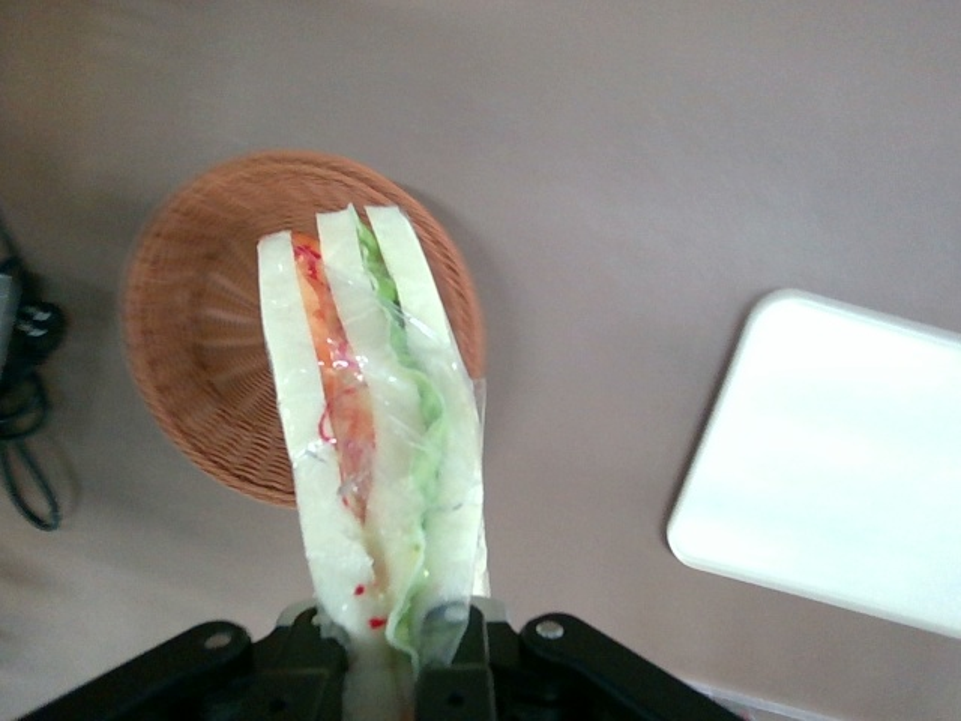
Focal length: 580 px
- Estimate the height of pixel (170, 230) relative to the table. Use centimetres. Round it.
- 5 cm
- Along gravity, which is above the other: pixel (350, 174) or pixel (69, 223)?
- pixel (350, 174)
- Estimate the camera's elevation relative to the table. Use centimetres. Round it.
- 51 cm
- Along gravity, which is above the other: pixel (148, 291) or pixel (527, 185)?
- pixel (148, 291)
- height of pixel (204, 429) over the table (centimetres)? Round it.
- 4 cm
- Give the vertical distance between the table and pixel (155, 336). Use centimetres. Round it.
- 4 cm
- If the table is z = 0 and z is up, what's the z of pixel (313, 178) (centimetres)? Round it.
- 5 cm
